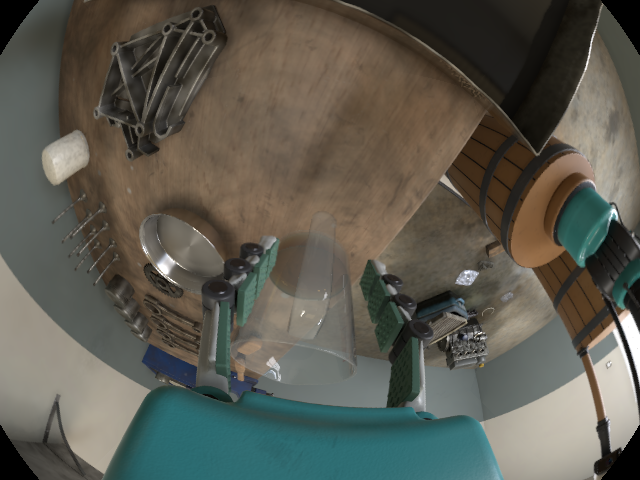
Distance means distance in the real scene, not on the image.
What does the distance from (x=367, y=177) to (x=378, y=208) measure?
0.039 metres

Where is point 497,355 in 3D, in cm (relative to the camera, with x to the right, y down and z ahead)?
(313.3, 203.8, 266.4)

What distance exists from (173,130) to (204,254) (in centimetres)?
17.8

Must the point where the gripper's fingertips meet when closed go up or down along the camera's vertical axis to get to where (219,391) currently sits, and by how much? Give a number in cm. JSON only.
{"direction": "down", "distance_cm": 1.8}

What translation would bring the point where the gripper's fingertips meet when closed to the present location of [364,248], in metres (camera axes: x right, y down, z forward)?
(0.054, -0.012, 0.123)

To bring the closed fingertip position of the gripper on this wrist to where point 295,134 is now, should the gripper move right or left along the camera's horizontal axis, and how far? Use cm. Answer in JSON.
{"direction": "left", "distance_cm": 2.3}

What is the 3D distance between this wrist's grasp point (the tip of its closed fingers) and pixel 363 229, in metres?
0.121

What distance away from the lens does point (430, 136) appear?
17.7 cm

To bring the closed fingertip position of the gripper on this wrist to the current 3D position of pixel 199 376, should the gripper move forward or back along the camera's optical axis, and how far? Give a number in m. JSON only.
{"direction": "back", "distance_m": 0.096}

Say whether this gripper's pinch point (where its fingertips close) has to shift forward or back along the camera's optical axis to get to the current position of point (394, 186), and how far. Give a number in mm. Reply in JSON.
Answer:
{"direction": "forward", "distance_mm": 67}

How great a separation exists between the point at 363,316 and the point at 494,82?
199.7cm

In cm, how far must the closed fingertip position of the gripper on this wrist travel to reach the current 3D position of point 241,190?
14.6

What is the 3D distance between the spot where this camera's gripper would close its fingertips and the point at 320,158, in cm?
11.6

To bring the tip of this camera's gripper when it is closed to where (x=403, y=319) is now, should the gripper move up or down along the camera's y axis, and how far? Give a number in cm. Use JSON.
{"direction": "down", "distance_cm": 1.8}

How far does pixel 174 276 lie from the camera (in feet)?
0.997

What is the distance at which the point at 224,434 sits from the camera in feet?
0.084

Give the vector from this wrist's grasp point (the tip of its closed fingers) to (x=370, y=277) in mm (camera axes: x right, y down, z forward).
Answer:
(34, 4, 0)

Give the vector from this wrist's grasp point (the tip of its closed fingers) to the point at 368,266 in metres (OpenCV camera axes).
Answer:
(0.035, -0.003, 0.010)

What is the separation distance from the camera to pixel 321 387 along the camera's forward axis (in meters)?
2.037

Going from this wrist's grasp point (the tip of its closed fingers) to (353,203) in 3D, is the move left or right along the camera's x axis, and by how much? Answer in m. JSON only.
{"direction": "right", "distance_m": 0.035}
